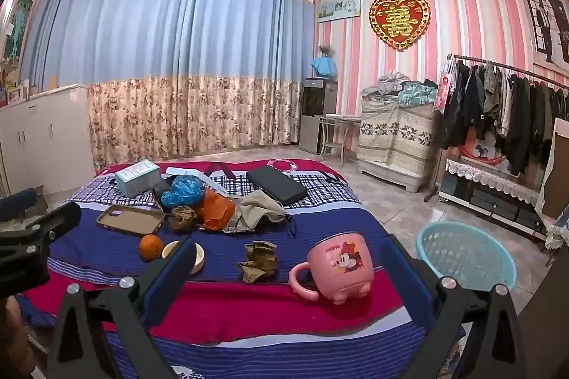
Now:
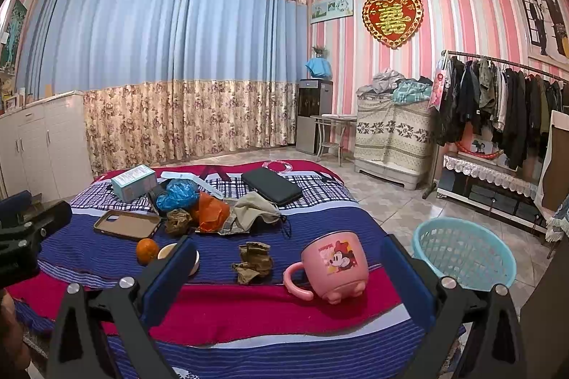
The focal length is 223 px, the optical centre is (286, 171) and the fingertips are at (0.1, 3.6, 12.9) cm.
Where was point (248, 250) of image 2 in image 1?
[255, 249]
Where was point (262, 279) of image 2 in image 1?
[267, 278]
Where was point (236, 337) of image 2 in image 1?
[241, 335]
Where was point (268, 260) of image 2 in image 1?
[274, 260]
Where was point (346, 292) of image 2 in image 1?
[351, 293]
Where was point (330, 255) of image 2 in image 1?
[336, 256]
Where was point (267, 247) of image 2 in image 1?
[273, 247]
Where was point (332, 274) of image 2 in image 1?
[338, 275]
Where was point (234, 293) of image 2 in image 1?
[239, 291]
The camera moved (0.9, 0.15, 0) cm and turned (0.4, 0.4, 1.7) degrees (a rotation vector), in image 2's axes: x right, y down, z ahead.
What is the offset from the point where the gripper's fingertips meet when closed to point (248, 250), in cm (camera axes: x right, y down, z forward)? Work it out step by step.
In image 1: (255, 249)
Lens distortion: small
With the camera's turn undone = (255, 249) rotated by (-0.4, -0.4, -1.7) degrees = (256, 252)
Disparity in x = 256 - 248 = 8 px, too small to triangulate
Depth by eye: about 27.1 cm
Right of the camera: about -4.9 cm
Down from the camera: about 10.2 cm
From the fingertips = (right, down, depth) - fingertips = (-4.9, 10.2, 27.1) - (0.1, 3.6, 12.9) = (-5.0, 6.6, 14.2) cm
Between the fingers? no
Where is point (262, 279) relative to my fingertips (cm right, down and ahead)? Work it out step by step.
In image 1: (267, 278)
Lens distortion: small
With the camera's turn undone = (267, 278) rotated by (-0.4, -0.4, -1.7) degrees = (269, 281)
Disparity in x = 269 - 262 = 7 px, too small to triangulate
Depth by eye: about 26.7 cm
Right of the camera: about -3.2 cm
Down from the camera: about 14.1 cm
From the fingertips = (right, down, depth) - fingertips = (-3.2, 14.1, 26.7) - (0.1, 3.6, 12.9) = (-3.3, 10.5, 13.8) cm
Between the fingers? no
